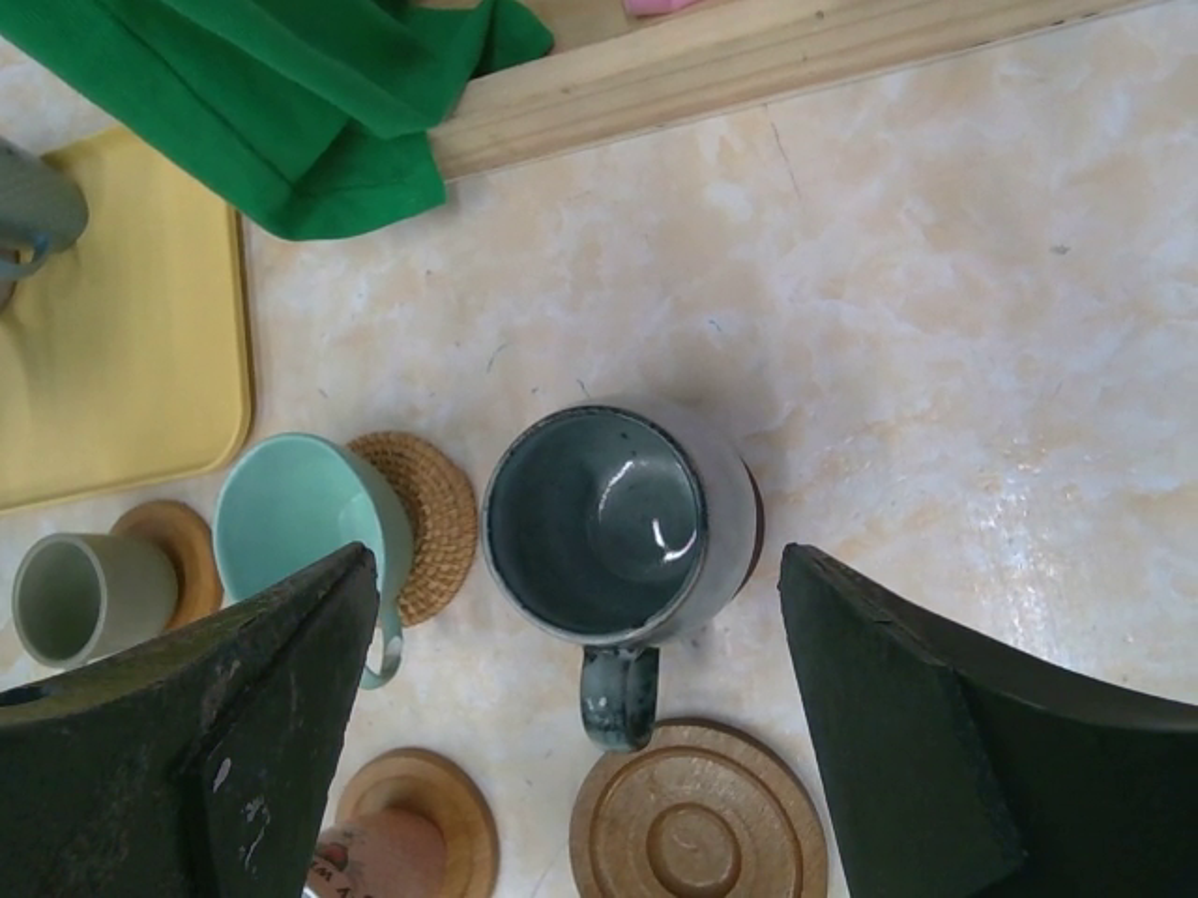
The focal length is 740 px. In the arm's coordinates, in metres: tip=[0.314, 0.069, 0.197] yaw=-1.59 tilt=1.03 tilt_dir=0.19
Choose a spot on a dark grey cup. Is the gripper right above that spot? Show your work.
Dark grey cup: pixel (609, 524)
Spot straight below the gripper: (722, 549)
Offset right in the image ~ -0.048 m
Offset up in the image ~ 0.011 m
Image right, in the arm's axes = (cos(yaw), sin(yaw)) = (cos(-1.59), sin(-1.59)) = (-0.019, -1.000)
Image up, in the arm's axes = (-sin(yaw), cos(yaw)) = (1.000, -0.019)
Move = offset right * image right + offset up * image up = -0.048 * (-0.019, -1.000) + 0.011 * (1.000, -0.019) = (0.012, 0.048) m
Goal = tip + move = (0.314, 0.069) + (0.012, 0.048) = (0.326, 0.117) m
Distance to move = sqrt(0.012**2 + 0.048**2) = 0.049 m
Lined up (within 0.02 m)? 0.049 >= 0.02, so no
